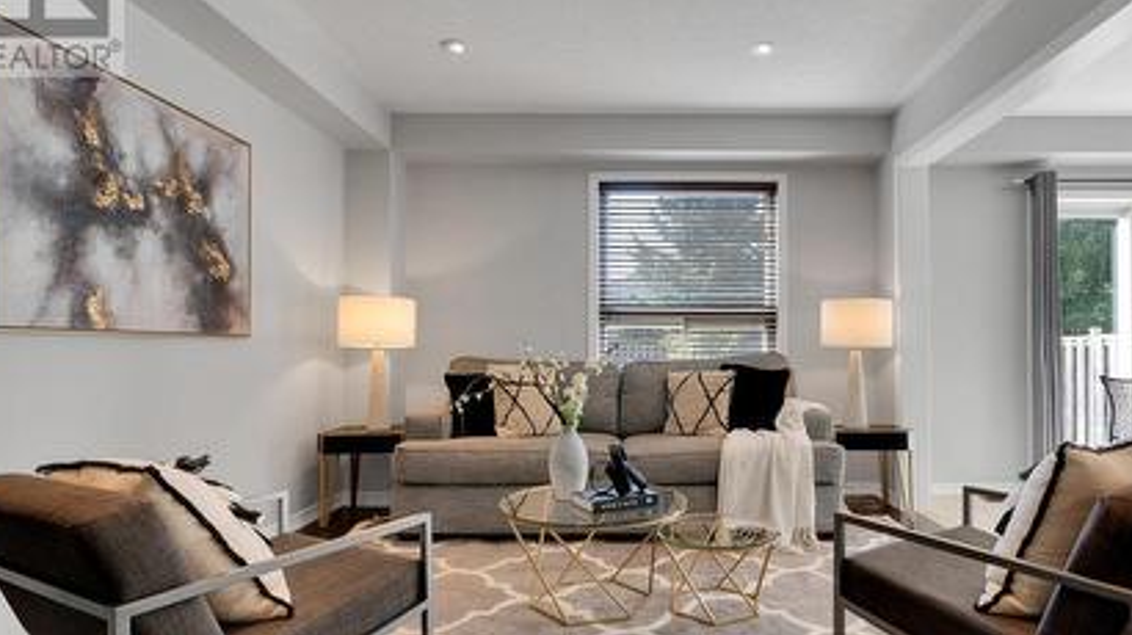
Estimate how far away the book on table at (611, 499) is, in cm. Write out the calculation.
Edges: (572, 502), (660, 494)
Actual size ~ 34.9 cm
Size in pixels = sqrt((660 - 572)**2 + (502 - 494)**2) = 88 px
Focal length ~ 650 px
Distance = focal length * actual size / size in pixels = 650 * 34.9 / 88 = 257.8 cm
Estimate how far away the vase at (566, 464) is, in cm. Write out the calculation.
Edges: (565, 429), (570, 498)
Actual size ~ 29.2 cm
Size in pixels = sqrt((570 - 565)**2 + (498 - 429)**2) = 69 px
Distance = focal length * actual size / size in pixels = 650 * 29.2 / 69 = 275.1 cm
